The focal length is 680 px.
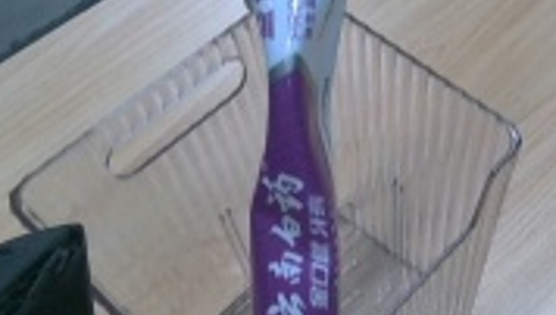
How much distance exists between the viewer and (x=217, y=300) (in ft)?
0.90

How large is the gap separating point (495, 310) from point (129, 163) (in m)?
0.15

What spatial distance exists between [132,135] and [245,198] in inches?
2.42

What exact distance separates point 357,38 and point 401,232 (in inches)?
3.47

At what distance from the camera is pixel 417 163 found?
0.745 feet

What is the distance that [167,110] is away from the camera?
0.679 feet

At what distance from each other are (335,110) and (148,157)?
68 mm

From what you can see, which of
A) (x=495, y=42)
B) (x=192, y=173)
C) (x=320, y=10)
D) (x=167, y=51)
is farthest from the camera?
(x=167, y=51)

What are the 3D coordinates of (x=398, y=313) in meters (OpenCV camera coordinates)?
(0.032, 0.042, 0.178)

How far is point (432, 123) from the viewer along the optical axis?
0.682 ft

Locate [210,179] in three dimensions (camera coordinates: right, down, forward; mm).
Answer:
(-23, 8, 233)

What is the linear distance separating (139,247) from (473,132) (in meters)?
0.11

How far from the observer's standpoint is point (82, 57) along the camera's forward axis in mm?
400

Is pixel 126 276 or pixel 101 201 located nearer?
pixel 101 201

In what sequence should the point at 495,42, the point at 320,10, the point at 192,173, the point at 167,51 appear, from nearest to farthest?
the point at 320,10
the point at 192,173
the point at 495,42
the point at 167,51

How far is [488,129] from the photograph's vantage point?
0.19 metres

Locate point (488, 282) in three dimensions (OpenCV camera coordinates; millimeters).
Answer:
(86, 51, 268)

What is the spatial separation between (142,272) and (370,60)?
104 mm

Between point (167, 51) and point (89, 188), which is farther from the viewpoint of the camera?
point (167, 51)

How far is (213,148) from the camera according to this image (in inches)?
8.96

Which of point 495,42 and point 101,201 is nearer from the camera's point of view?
point 101,201

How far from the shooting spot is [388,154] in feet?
0.78

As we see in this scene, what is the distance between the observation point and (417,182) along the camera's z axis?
0.23 m
